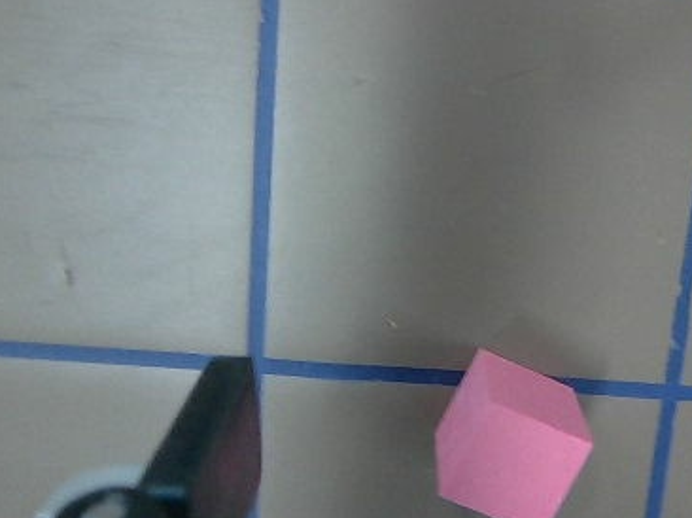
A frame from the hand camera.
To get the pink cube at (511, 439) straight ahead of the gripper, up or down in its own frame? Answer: Down
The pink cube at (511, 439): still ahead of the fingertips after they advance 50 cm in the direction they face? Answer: No
